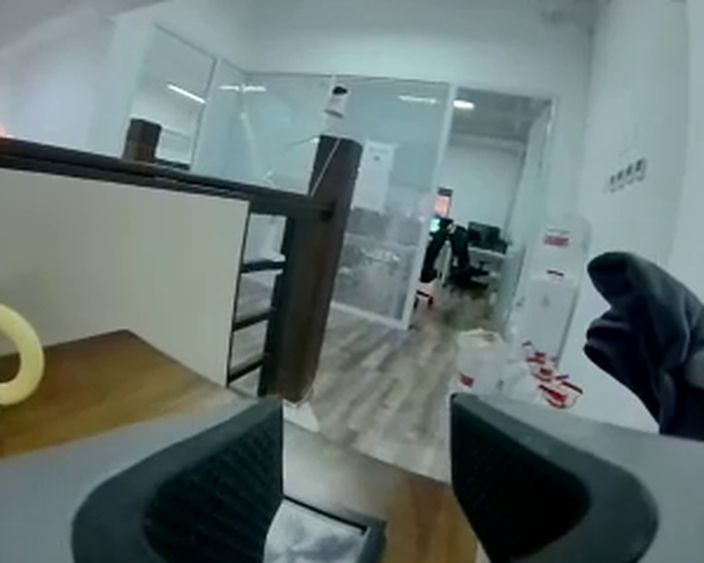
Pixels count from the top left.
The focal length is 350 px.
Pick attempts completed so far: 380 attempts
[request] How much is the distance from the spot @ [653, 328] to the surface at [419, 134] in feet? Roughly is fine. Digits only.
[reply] 11
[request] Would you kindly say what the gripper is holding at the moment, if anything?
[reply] The gripper's jaws are open and don't appear to be holding anything.
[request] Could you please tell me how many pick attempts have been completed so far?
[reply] So far, 380 pick attempts have been completed.
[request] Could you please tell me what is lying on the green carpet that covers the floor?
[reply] The floor isn't green carpet; it's greyish, wood-look flooring.
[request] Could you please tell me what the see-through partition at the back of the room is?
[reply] A glass wall
